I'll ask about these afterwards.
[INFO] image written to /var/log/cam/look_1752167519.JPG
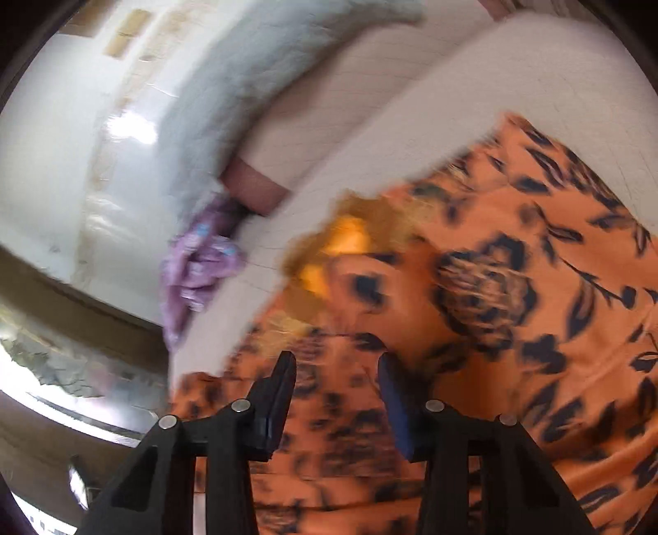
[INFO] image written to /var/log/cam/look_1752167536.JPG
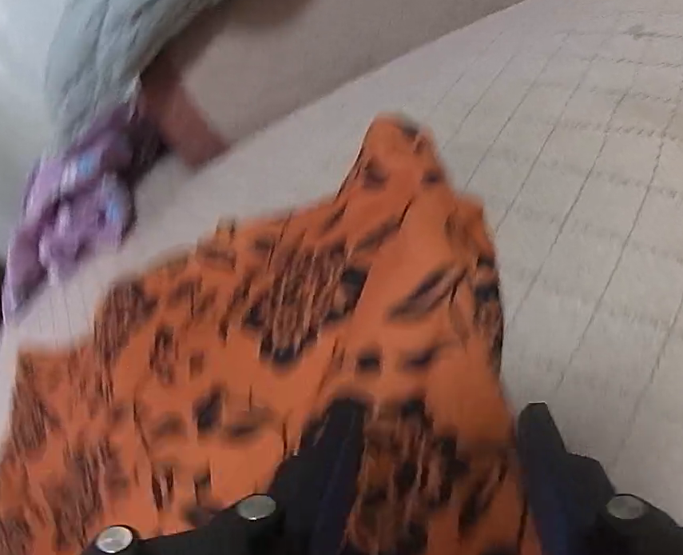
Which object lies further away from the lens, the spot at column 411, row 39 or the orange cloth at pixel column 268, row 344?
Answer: I'd go with the spot at column 411, row 39.
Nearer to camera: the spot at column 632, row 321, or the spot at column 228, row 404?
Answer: The spot at column 632, row 321.
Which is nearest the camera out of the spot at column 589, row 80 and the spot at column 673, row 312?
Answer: The spot at column 673, row 312 is nearer.
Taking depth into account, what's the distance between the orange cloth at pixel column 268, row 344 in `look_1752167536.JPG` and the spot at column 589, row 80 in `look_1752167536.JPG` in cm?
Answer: It's about 25.2 centimetres.
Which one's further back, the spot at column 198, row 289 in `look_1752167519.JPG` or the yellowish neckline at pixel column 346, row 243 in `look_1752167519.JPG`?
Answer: The spot at column 198, row 289 in `look_1752167519.JPG` is the farther one.
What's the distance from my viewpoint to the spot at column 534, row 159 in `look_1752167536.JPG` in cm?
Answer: 25.5 centimetres.
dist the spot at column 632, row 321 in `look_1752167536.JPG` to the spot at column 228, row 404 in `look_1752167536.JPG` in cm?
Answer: Looks like 19.5 centimetres.
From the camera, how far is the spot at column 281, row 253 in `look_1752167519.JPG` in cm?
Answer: Looks like 34.6 centimetres.
